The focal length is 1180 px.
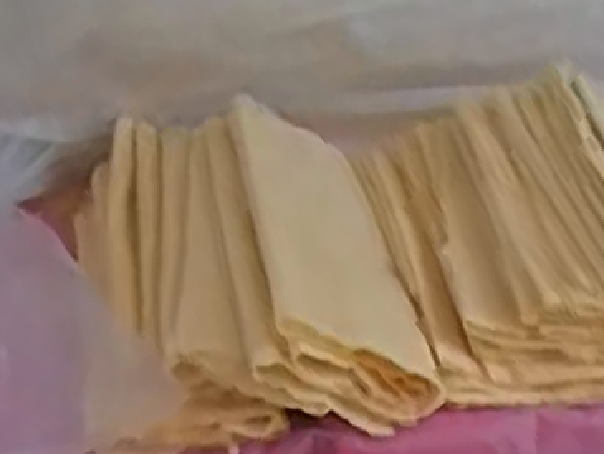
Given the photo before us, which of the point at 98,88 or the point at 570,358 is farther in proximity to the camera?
the point at 98,88

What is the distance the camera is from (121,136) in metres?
0.836

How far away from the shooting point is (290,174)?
0.801m

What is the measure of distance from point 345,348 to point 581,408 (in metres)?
0.153

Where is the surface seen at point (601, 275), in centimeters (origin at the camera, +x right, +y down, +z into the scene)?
(16.8, 2.8, 67.3)

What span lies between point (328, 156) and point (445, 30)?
16.1cm

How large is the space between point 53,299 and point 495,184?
314 mm

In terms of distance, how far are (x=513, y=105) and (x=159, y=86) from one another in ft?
0.858

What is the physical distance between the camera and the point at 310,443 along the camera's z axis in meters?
0.648

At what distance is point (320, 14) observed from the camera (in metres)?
0.893

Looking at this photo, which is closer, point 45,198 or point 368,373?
point 368,373

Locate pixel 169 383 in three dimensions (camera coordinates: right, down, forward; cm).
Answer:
(-7.0, 8.3, 62.3)

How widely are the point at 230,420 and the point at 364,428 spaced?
0.072 m

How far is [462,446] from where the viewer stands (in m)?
0.648

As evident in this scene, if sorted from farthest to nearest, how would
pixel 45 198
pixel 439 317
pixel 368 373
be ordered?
pixel 45 198, pixel 439 317, pixel 368 373

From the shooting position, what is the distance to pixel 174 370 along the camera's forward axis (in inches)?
24.52

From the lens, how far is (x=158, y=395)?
24.75 inches

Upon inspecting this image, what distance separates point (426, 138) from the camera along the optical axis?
873mm

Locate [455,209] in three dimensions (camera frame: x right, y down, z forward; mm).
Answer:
(101, -11, 784)

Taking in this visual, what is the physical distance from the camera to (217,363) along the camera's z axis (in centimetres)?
63.1

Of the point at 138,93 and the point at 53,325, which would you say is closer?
the point at 53,325

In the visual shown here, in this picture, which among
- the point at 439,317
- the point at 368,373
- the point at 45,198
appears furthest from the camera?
the point at 45,198

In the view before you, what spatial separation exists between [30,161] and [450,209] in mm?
307
